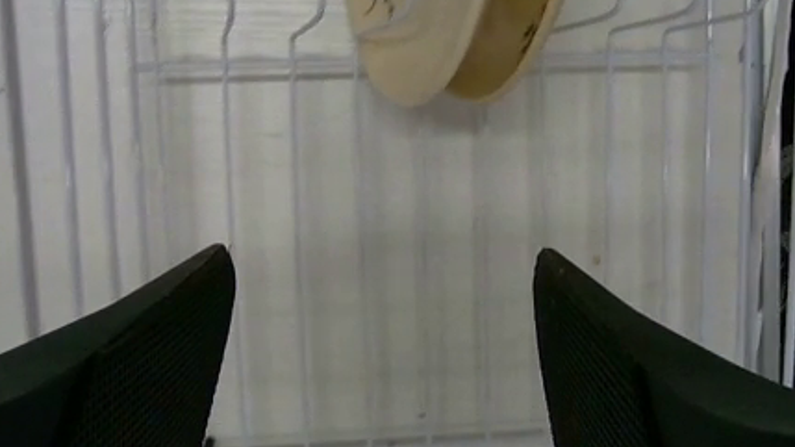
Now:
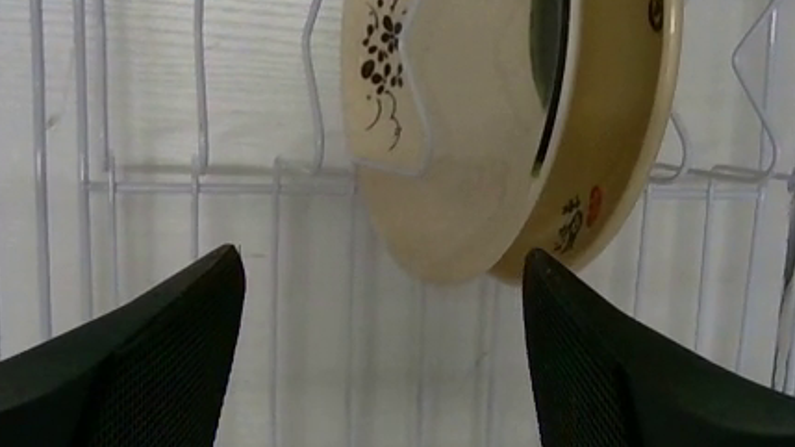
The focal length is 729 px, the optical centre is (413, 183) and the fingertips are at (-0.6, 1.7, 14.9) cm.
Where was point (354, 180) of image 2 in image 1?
[357, 62]
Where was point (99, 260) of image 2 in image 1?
[148, 141]
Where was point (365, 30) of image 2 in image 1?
out of view
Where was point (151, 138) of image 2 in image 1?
[186, 37]
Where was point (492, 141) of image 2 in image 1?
out of view
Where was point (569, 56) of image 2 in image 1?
out of view
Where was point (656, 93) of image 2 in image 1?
out of view
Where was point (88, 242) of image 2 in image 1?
[139, 126]
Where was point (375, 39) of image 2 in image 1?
out of view
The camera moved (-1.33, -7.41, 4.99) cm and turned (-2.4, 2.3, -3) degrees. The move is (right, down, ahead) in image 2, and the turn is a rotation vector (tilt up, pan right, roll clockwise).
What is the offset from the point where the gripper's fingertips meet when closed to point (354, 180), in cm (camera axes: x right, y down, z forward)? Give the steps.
In image 1: (357, 62)
Lens distortion: small
Corrected for the turn = (357, 62) rotated by (2.4, -2.3, 3) degrees = (334, 26)
Shift in y = 26 - 180 = -154 px
Pixels from centre = 26 - 183 = -157 px
Depth = (focal length × move down - pixels from centre × move ahead) / shift = (729 × (-7.41) - (-157) × 4.99) / (-154) = (-5401.89 - (-783.43)) / (-154) = -4618.46 / (-154) = 30.0 cm
Right of the camera = (x - centre x) × depth / focal length = (354 - 413) × 30.0 / 729 = -2.4 cm
Down from the camera = (y - centre y) × depth / focal length = (180 - 183) × 30.0 / 729 = -0.1 cm
Offset = (right, down, depth) - fingertips = (-2.4, -0.1, 30.0) - (-0.6, 1.7, 14.9) = (-1.8, -1.8, 15.1) cm
If I closed now, would that point be between the fingertips? no
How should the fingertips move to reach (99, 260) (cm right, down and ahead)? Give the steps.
In image 1: (148, 141)
Lens distortion: small
Corrected for the turn = (148, 141) rotated by (2.4, -2.3, 3) degrees = (117, 95)
Shift in y = 95 - 260 = -165 px
Pixels from centre = 95 - 183 = -88 px
Depth = (focal length × move down - pixels from centre × move ahead) / shift = (729 × (-7.41) - (-88) × 4.99) / (-165) = (-5401.89 - (-439.12)) / (-165) = -4962.77 / (-165) = 30.1 cm
Right of the camera = (x - centre x) × depth / focal length = (99 - 413) × 30.1 / 729 = -13.0 cm
Down from the camera = (y - centre y) × depth / focal length = (260 - 183) × 30.1 / 729 = 3.2 cm
Offset = (right, down, depth) - fingertips = (-13.0, 3.2, 30.1) - (-0.6, 1.7, 14.9) = (-12.4, 1.5, 15.2) cm
If I closed now, would that point be between the fingertips? no
